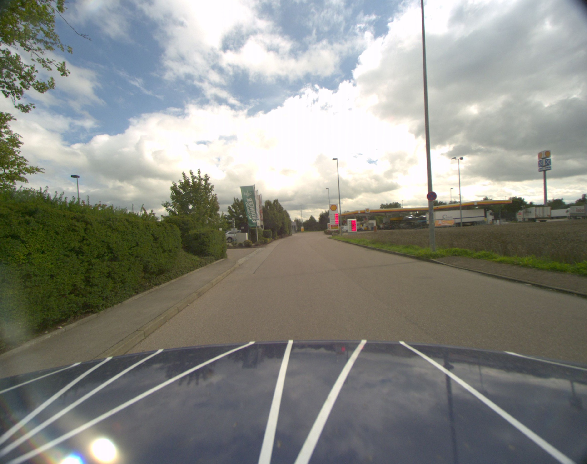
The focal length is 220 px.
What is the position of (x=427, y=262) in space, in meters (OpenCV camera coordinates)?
(5.61, 1.30, 9.13)

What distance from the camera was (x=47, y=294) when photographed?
2.89 m

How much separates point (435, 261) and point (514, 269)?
2.53 m

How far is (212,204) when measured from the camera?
22.4m

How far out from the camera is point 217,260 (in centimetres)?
1044

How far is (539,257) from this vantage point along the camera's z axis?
7.14 metres

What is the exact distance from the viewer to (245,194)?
23651mm

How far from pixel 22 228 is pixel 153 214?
130 feet

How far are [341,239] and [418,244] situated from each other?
13711 millimetres

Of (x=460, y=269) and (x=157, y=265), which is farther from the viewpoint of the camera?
(x=460, y=269)

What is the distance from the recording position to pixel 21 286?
259cm

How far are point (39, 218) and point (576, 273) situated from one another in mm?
10791

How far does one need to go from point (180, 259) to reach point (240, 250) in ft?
34.6

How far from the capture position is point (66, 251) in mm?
3177

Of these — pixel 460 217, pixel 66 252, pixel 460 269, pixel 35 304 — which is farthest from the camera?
pixel 460 217

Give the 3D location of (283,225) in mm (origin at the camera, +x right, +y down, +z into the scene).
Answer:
(-1810, -1175, 38451)

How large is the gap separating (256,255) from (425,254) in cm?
965

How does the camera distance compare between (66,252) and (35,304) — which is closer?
(35,304)

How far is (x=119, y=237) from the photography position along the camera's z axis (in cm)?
425

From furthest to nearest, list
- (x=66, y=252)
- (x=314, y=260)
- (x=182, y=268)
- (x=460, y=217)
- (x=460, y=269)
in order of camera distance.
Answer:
(x=460, y=217), (x=314, y=260), (x=460, y=269), (x=182, y=268), (x=66, y=252)

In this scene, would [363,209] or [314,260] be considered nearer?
[314,260]

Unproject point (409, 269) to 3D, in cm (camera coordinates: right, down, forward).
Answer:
(442, 141, 831)

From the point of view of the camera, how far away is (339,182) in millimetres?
33611
